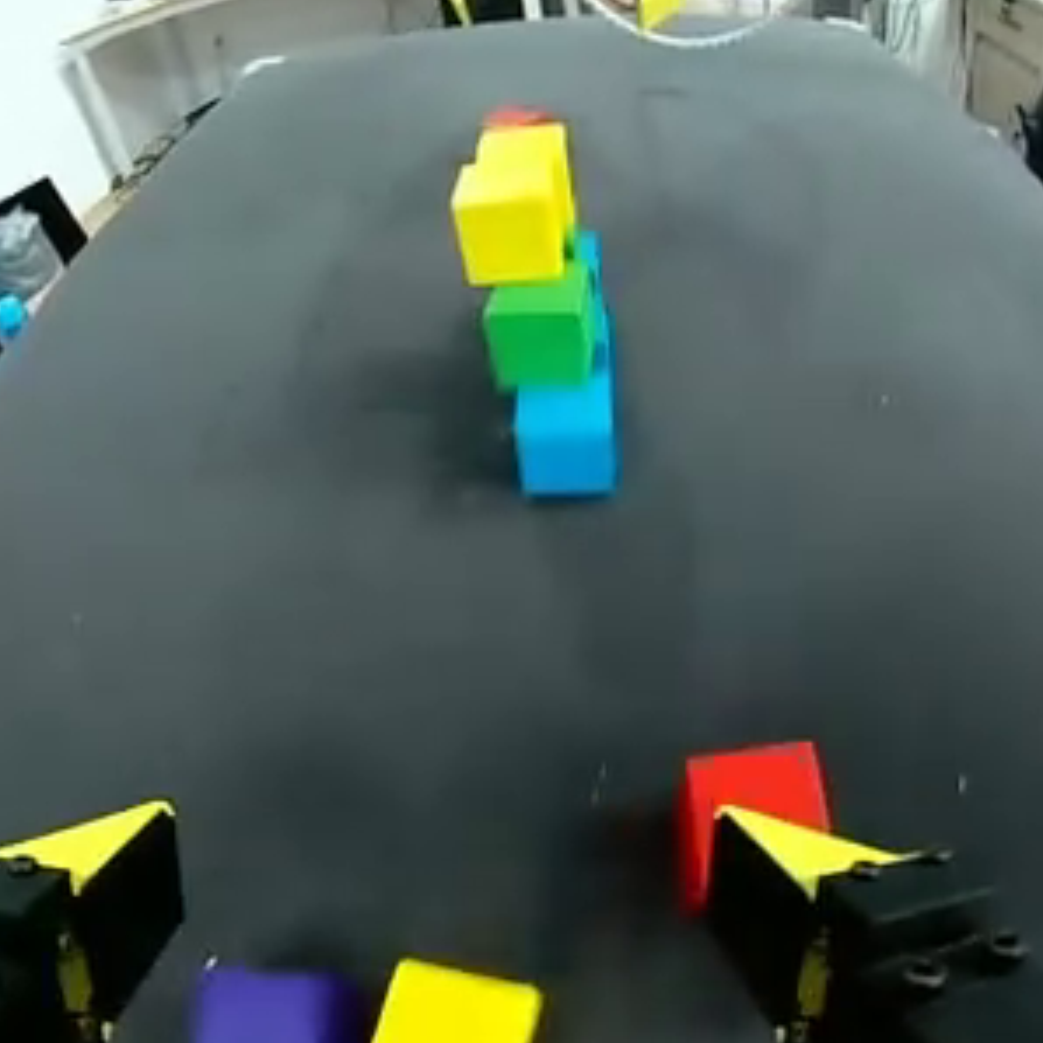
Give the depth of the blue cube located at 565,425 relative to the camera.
0.220 m

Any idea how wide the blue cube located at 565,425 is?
0.030 m

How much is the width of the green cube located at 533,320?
0.033 m

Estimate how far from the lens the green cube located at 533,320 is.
0.212 m

